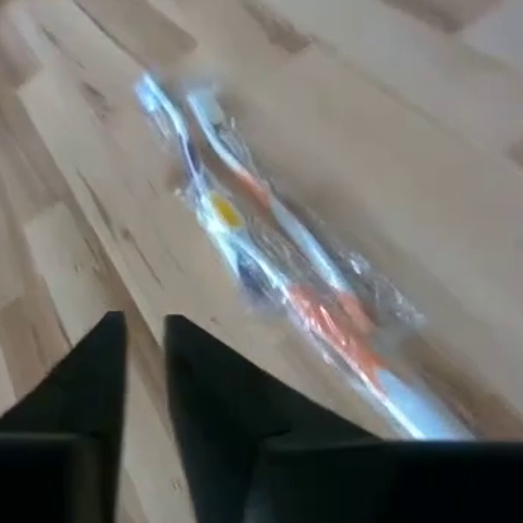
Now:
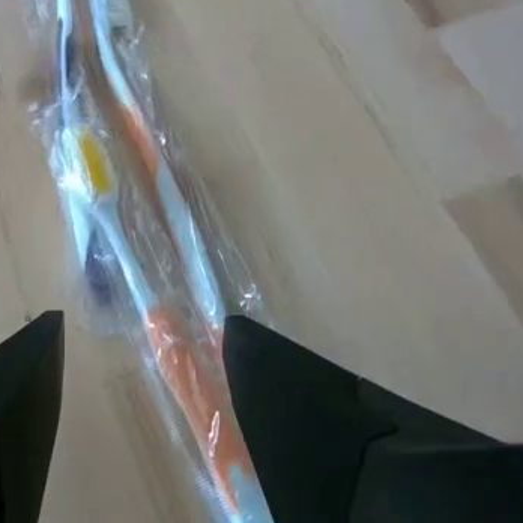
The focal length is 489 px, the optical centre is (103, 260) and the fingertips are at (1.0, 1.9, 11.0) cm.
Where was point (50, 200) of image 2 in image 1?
[205, 243]
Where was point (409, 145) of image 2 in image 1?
[460, 123]
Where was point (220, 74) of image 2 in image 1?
[296, 129]
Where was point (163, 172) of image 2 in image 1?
[273, 202]
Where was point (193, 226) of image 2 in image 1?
[304, 229]
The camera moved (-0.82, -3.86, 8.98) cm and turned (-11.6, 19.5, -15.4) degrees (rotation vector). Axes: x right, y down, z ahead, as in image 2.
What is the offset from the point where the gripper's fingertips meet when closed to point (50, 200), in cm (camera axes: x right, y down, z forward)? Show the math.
Same point in image 1: (205, 243)
Lens distortion: small
With the camera's turn undone = (205, 243) rotated by (11.6, -19.5, 15.4) degrees = (53, 149)
Disparity in y = 149 - 200 = -51 px
Pixels from centre = 149 - 260 = -111 px
Depth = (focal length * move down - pixels from centre * move ahead) / disparity = (489 * (-3.86) - (-111) * 8.98) / (-51) = (-1887.54 - (-996.78)) / (-51) = -890.76 / (-51) = 17.5 cm
Right of the camera = (x - centre x) * depth / focal length = (50 - 103) * 17.5 / 489 = -1.9 cm
Down from the camera = (y - centre y) * depth / focal length = (200 - 260) * 17.5 / 489 = -2.1 cm
From the fingertips = (right, down, depth) - fingertips = (-1.9, -2.1, 17.5) - (1.0, 1.9, 11.0) = (-2.9, -4.0, 6.5) cm
Between the fingers? no
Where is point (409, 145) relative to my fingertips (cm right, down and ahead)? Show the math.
Same point in image 1: (460, 123)
Lens distortion: small
With the camera's turn undone = (460, 123) rotated by (11.6, -19.5, 15.4) degrees = (293, 114)
Disparity in x = 293 - 409 = -116 px
Pixels from centre = 293 - 103 = 190 px
Depth = (focal length * move right - pixels from centre * move ahead) / disparity = (489 * (-0.82) - 190 * 8.98) / (-116) = (-400.98 - 1706.2) / (-116) = -2107.18 / (-116) = 18.2 cm
Right of the camera = (x - centre x) * depth / focal length = (409 - 103) * 18.2 / 489 = 11.4 cm
Down from the camera = (y - centre y) * depth / focal length = (145 - 260) * 18.2 / 489 = -4.3 cm
From the fingertips = (right, down, depth) - fingertips = (11.4, -4.3, 18.2) - (1.0, 1.9, 11.0) = (10.4, -6.2, 7.2) cm
Between the fingers? no
